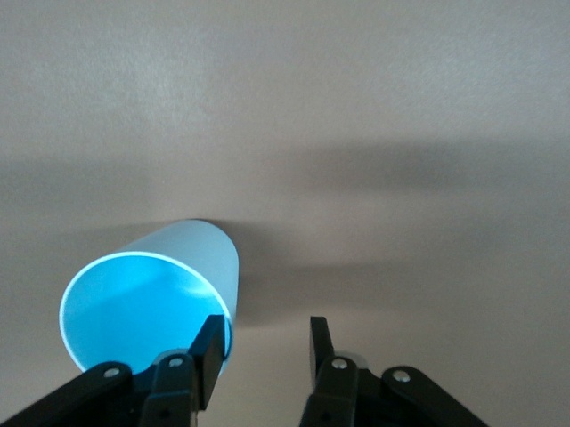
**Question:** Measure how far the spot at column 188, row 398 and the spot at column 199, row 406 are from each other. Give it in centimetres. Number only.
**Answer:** 3.7

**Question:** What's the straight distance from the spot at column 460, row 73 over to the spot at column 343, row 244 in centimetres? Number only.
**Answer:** 12.5

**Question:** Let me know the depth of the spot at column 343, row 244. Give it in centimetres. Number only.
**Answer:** 23.0

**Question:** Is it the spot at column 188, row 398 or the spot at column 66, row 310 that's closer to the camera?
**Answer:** spot at column 188, row 398

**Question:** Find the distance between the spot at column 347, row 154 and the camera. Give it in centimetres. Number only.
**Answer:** 21.4

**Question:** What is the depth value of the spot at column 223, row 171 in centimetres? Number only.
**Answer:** 21.5

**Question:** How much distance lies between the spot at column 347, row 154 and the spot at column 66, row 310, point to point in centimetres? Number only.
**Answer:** 16.9

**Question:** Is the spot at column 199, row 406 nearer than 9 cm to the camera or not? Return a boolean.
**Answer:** False

